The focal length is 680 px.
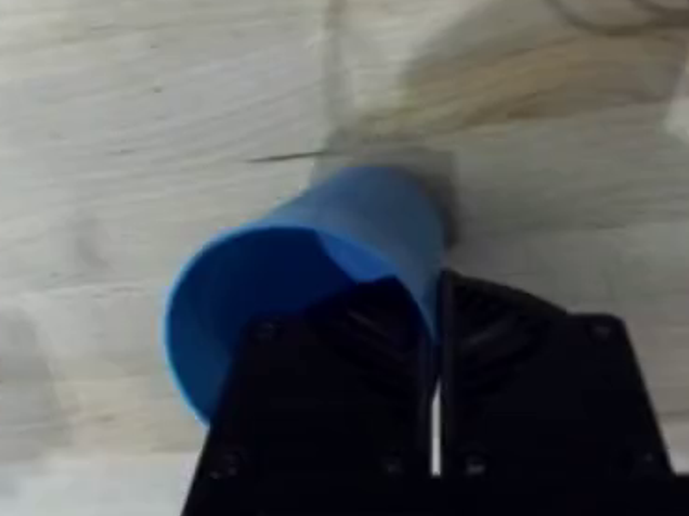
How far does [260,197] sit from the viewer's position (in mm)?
286

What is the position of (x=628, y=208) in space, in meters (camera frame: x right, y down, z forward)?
(0.109, -0.019, 0.249)

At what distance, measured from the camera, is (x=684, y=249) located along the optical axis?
0.249m

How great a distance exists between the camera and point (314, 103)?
10.42 inches

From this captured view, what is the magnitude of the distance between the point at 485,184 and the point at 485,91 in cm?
3.6

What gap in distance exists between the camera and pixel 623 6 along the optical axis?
0.733 feet

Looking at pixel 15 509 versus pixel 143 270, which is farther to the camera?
pixel 15 509

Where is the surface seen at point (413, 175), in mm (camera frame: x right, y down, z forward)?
(27, -33, 266)

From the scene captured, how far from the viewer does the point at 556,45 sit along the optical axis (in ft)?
0.767

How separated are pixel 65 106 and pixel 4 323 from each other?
0.116 m

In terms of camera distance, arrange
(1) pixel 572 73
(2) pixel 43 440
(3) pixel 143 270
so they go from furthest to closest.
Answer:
(2) pixel 43 440
(3) pixel 143 270
(1) pixel 572 73

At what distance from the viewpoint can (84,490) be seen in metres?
0.374

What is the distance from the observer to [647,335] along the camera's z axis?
266mm

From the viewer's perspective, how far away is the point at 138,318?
12.75 inches

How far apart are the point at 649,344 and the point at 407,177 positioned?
4.73 inches

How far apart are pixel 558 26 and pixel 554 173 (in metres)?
0.054

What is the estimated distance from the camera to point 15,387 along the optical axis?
1.171ft

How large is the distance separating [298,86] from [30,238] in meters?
0.146

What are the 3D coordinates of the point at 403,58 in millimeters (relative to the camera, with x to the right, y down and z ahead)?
(22, -75, 249)

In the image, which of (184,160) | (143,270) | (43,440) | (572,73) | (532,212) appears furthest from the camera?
(43,440)

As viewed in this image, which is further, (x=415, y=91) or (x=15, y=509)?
(x=15, y=509)
